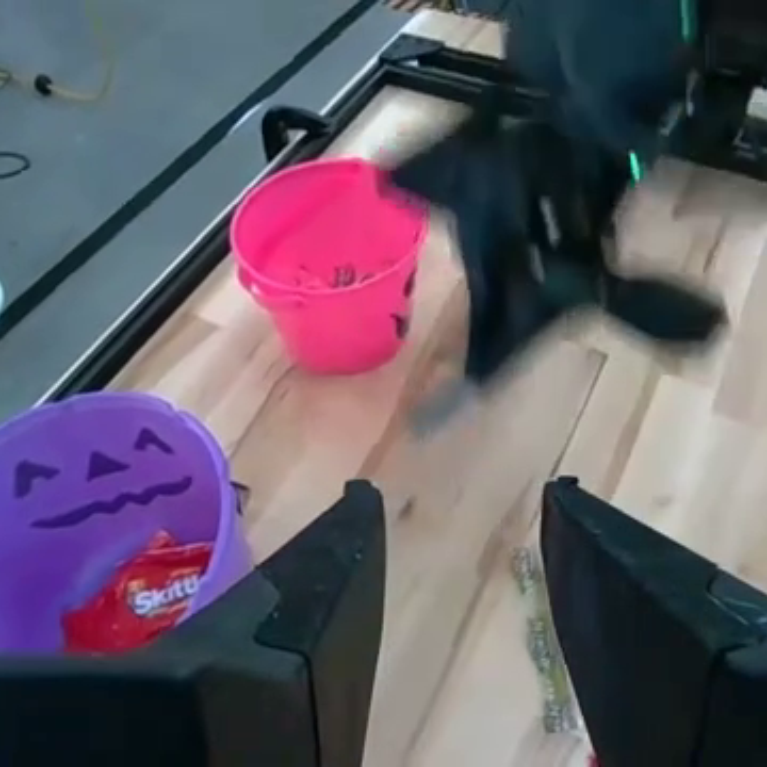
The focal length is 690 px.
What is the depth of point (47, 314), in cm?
180.4
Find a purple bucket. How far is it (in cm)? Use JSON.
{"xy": [101, 469], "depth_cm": 44.2}
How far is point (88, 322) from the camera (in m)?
1.779
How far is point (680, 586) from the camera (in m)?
0.071
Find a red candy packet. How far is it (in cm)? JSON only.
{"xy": [133, 610], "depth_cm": 43.1}
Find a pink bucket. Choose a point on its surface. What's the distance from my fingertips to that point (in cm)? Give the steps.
Where the fingertips would meet: pixel (466, 510), depth ~ 11.0 cm
Pink bucket: pixel (327, 235), depth ~ 59.1 cm
Ahead = object depth - fingertip depth = 59.1 - 11.0 = 48.1 cm
Right of the fingertips ~ -7.5 cm
Down from the fingertips ~ -15.1 cm
Straight-line distance = sqrt(ahead**2 + right**2 + down**2) = sqrt(48.1**2 + (-7.5)**2 + (-15.1)**2) = 51.0 cm
